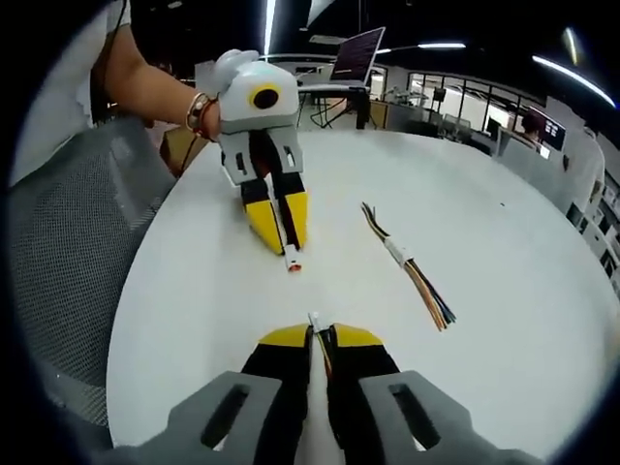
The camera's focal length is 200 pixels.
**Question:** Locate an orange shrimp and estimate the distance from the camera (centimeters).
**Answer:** orange shrimp not found

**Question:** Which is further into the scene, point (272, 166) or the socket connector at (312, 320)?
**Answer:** point (272, 166)

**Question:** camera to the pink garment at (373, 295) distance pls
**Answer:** no pink garment in this image

